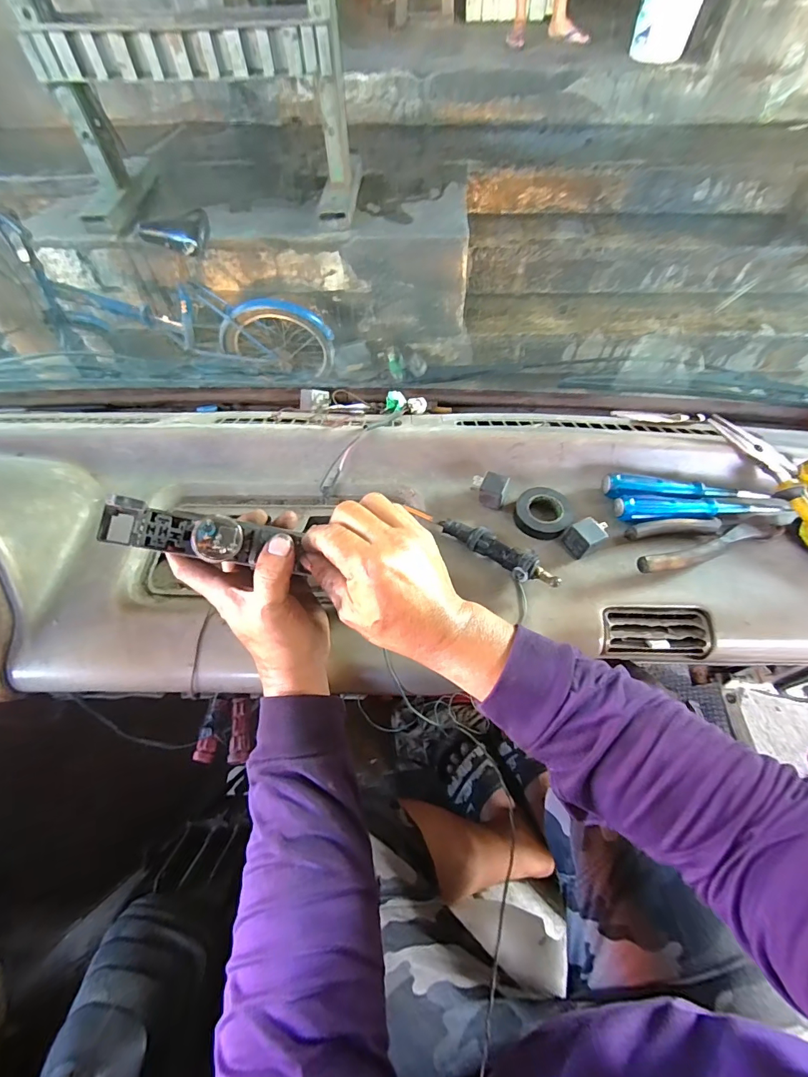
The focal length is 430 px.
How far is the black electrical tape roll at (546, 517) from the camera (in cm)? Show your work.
Endpoints: (513, 514), (572, 514)
Actual span ≈ 6.4 cm
Span in the image = 572 - 513 = 59 px
Distance = focal length × actual span / span in the image = 430 × 6.4 / 59 = 46.6 cm
